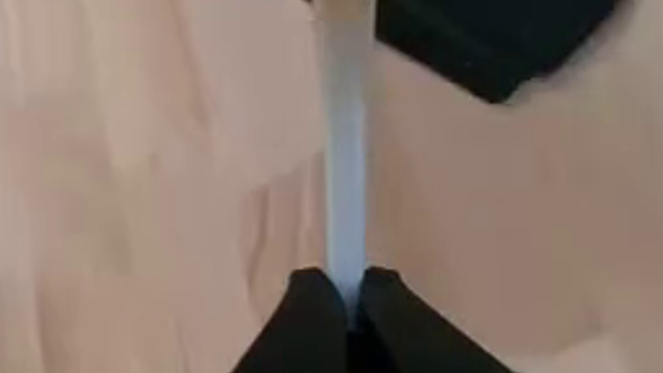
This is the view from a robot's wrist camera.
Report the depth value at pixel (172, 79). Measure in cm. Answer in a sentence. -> The distance between the lens and pixel (172, 79) is 29.0 cm.
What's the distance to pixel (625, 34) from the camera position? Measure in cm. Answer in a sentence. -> In this image, the depth of pixel (625, 34) is roughly 20.7 cm.
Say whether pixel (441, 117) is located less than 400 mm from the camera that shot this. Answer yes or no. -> yes
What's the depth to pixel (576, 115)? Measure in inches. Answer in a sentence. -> In camera coordinates, pixel (576, 115) has a depth of 8.2 in.
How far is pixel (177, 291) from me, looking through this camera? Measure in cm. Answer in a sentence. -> The camera sees pixel (177, 291) at a depth of 26.5 cm.
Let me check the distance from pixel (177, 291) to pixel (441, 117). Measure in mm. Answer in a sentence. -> From pixel (177, 291) to pixel (441, 117) it is 101 mm.
